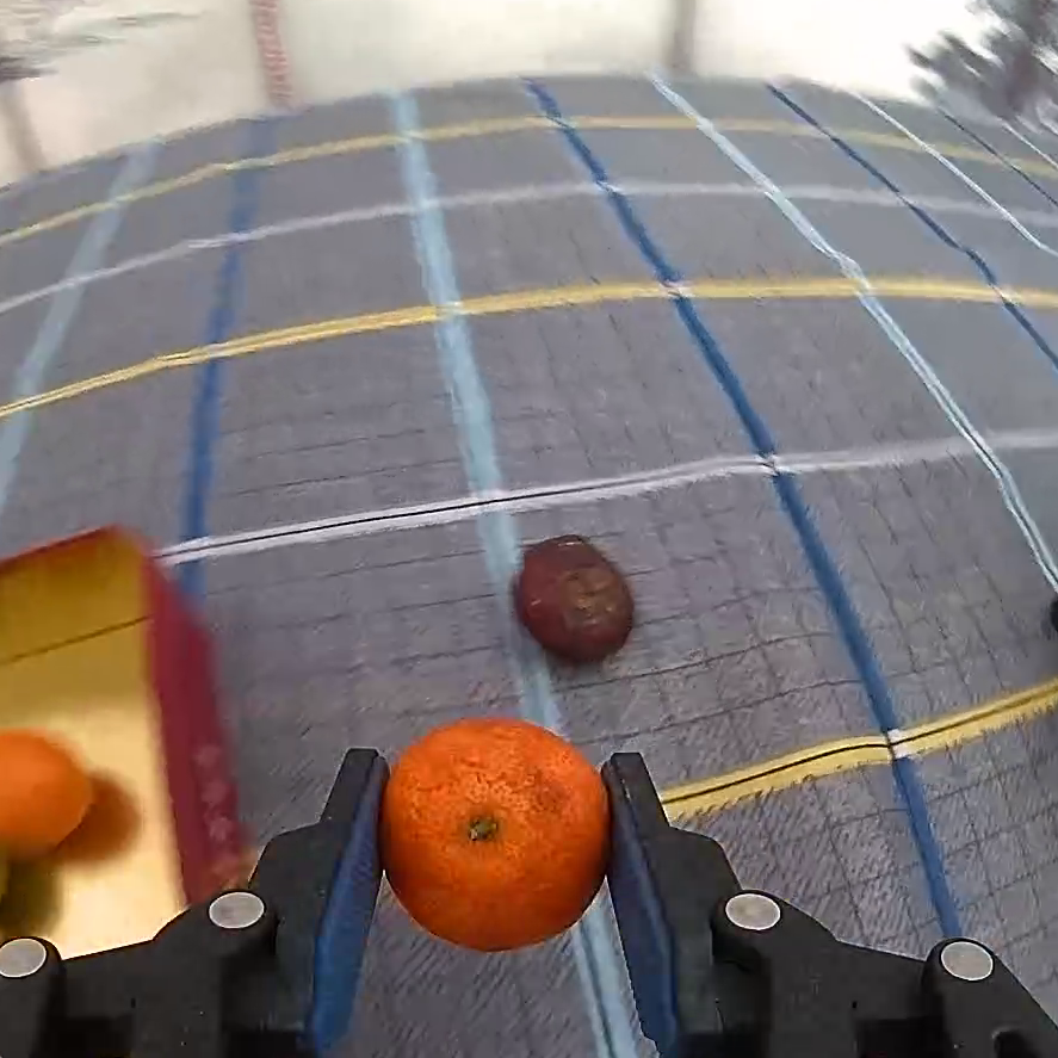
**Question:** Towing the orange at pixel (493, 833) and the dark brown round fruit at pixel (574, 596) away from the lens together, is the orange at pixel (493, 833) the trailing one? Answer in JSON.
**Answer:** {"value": "yes"}

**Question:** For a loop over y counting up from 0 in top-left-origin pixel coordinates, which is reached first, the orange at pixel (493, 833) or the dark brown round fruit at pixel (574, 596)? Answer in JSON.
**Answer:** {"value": "the dark brown round fruit"}

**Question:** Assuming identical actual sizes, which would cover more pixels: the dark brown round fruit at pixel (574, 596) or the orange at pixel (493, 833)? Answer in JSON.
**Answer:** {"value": "the orange"}

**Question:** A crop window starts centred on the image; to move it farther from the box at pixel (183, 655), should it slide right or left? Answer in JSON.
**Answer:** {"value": "right"}

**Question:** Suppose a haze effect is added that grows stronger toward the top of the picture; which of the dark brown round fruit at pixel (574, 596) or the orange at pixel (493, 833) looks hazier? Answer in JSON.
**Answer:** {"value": "the dark brown round fruit"}

